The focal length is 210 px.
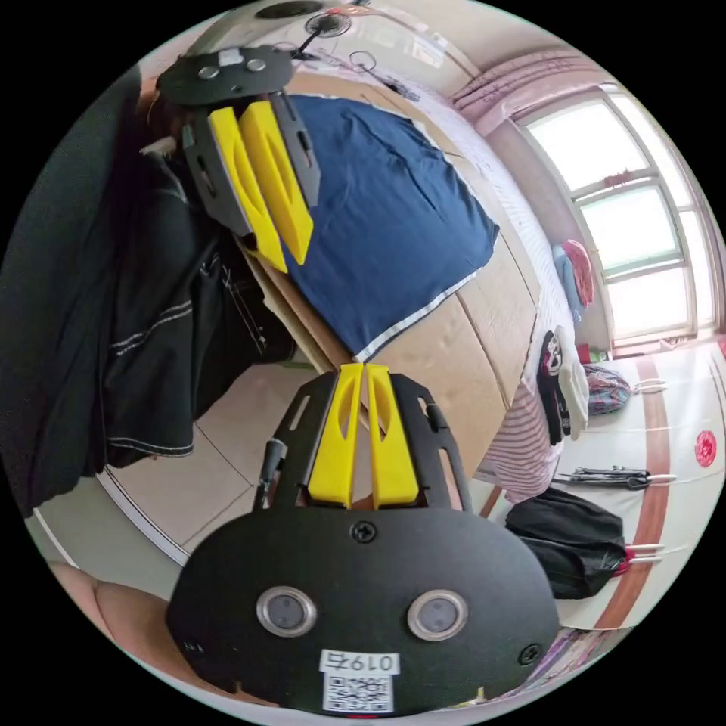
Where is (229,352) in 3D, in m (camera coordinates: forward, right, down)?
(0.316, -0.228, -0.029)

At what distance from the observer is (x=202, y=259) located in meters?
0.24

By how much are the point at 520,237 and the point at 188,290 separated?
5.535 ft

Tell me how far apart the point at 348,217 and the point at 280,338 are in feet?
0.85

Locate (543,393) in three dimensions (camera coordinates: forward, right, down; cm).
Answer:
(78.0, 83.7, 11.5)

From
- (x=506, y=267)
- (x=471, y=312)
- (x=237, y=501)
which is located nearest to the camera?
(x=471, y=312)

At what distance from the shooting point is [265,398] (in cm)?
118.1

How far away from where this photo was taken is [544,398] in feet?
2.57

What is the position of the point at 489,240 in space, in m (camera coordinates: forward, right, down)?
(0.610, 0.456, -0.465)

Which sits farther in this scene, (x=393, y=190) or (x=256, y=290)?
(x=393, y=190)

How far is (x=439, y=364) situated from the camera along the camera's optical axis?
1.384 feet

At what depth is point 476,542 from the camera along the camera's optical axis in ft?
0.13

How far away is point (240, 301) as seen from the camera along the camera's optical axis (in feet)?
0.97

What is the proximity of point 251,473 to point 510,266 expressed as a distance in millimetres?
1740

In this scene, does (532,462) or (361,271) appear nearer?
(361,271)

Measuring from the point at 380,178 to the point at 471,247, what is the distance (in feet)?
1.09

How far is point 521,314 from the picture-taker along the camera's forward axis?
70.5 cm

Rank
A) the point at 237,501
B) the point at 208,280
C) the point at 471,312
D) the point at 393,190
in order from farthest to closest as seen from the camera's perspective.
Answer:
the point at 237,501 → the point at 471,312 → the point at 393,190 → the point at 208,280

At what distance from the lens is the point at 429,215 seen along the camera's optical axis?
1.482 ft

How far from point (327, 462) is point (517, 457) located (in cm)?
128.5

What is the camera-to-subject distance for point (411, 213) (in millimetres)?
416

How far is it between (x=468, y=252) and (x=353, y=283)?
0.41 m

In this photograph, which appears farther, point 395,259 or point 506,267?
point 506,267
